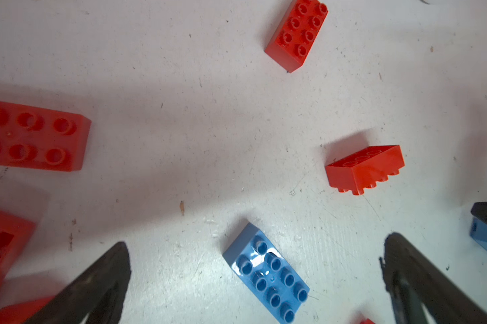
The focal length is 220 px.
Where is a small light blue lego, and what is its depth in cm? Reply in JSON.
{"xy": [257, 262], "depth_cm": 16.0}
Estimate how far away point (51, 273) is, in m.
0.134
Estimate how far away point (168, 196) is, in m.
0.161
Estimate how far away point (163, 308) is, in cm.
15.2
